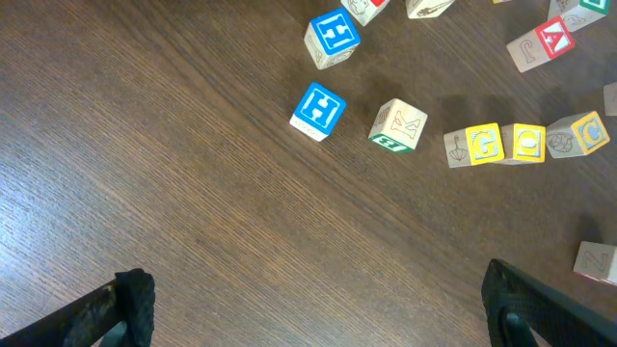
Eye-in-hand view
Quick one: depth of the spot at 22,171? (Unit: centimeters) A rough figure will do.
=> 22 centimeters
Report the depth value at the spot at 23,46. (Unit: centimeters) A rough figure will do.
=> 22 centimeters
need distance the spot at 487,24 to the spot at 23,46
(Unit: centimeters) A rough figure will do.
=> 38 centimeters
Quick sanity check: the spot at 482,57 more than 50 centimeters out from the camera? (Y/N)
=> N
